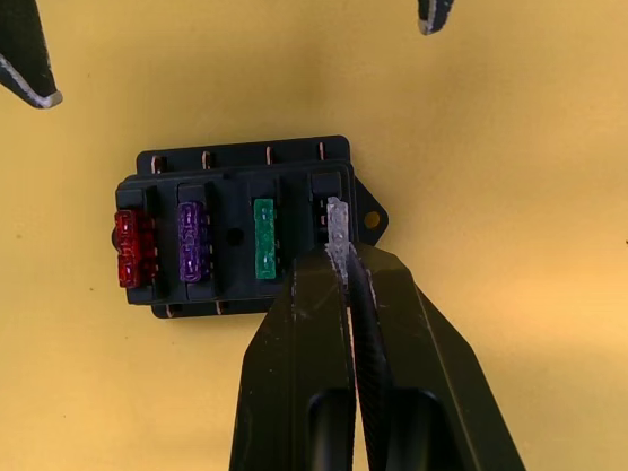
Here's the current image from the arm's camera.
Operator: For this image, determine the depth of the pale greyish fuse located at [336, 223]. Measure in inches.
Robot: 4 in
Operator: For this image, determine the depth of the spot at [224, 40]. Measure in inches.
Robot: 5 in
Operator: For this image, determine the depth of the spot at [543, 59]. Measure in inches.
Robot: 5 in
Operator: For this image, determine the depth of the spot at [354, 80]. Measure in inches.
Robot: 5 in
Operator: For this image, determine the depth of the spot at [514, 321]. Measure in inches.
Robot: 5 in
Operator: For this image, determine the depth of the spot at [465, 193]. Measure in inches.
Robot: 5 in
